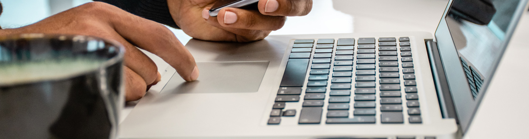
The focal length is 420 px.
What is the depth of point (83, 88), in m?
0.16
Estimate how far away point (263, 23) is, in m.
0.47
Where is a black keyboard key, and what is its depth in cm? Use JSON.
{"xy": [352, 120], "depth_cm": 27.3}
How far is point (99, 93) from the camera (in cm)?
16.8
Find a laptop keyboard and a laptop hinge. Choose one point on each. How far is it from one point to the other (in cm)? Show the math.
Laptop keyboard: at (349, 83), depth ≈ 33.1 cm
Laptop hinge: at (440, 80), depth ≈ 32.6 cm
Difference in the image plane ≈ 7.0 cm
Depth difference = 33.1 - 32.6 = 0.5 cm
Total distance = √(difference in the image plane² + depth difference²) = √(7.0² + 0.5²) = 7.0 cm
